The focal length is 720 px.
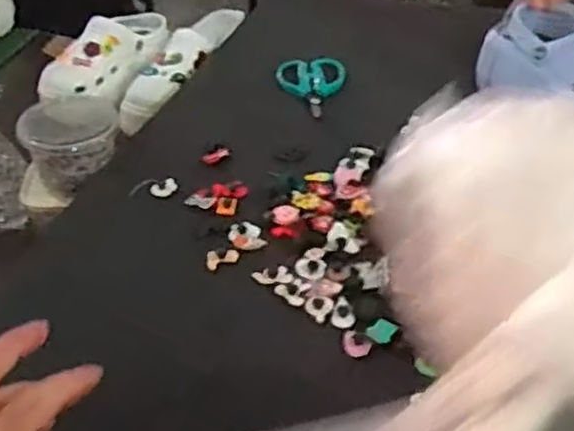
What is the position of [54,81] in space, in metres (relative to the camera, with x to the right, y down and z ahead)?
(-0.330, -0.190, 1.008)

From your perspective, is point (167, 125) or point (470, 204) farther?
point (167, 125)

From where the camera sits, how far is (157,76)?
995 mm

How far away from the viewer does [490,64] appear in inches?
34.60

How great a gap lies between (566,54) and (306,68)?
29.5cm

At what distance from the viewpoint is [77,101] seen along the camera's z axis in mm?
880

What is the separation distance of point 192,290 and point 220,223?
9.2 cm

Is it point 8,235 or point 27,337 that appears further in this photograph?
point 8,235

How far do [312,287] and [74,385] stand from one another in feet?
1.150

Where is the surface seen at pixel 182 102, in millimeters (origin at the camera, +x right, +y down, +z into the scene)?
(-131, -139, 901)

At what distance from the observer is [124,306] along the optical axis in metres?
0.609

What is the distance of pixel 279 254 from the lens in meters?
0.679

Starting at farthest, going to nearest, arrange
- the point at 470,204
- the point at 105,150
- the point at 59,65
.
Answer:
the point at 59,65
the point at 105,150
the point at 470,204

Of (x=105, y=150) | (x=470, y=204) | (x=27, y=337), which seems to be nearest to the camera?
(x=470, y=204)

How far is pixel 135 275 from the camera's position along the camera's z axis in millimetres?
640

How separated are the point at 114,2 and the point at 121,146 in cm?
80.3

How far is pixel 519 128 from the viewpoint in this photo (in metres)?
0.264

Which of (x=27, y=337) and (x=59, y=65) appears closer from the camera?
(x=27, y=337)

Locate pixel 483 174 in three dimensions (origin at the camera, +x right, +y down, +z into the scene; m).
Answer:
(0.068, -0.014, 0.265)

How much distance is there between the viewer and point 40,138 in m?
0.841

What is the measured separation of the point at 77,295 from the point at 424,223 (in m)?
0.407

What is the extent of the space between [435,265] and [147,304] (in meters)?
0.392

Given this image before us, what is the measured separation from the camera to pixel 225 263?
0.672 m
